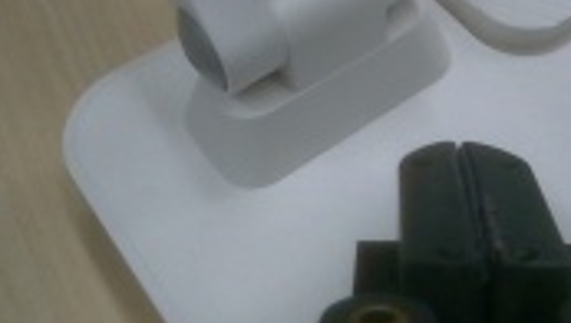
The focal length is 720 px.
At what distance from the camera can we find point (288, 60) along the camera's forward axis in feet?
0.357

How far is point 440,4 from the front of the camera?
0.455 feet

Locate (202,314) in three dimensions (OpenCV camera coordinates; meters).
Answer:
(-0.012, 0.023, 0.112)

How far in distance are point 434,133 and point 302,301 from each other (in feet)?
0.122

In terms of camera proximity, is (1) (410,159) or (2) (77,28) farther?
(2) (77,28)

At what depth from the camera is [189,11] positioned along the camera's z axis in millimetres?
102

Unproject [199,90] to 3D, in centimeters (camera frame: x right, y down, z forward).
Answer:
(-1.4, -1.2, 12.2)

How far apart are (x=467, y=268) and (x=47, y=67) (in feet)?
0.387

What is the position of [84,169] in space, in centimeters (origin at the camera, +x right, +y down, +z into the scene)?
(-3.3, 0.1, 12.7)

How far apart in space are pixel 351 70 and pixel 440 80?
0.021 m

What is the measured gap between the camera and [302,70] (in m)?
0.111

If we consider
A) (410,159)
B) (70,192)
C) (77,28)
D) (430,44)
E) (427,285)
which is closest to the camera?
(427,285)

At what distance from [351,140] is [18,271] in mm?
65

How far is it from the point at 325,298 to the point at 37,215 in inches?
2.45

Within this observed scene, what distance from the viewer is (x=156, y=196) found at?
0.123m

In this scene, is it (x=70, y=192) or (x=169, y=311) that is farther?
(x=70, y=192)

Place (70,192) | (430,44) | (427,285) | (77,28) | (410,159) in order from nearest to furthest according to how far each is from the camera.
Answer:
(427,285), (410,159), (430,44), (70,192), (77,28)

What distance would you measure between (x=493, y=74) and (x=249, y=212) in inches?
2.00

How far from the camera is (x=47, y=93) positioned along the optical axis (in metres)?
0.159

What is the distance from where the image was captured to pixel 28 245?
5.51 inches

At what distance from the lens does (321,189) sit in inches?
4.73

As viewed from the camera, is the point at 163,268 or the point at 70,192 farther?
the point at 70,192

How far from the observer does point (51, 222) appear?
0.142m
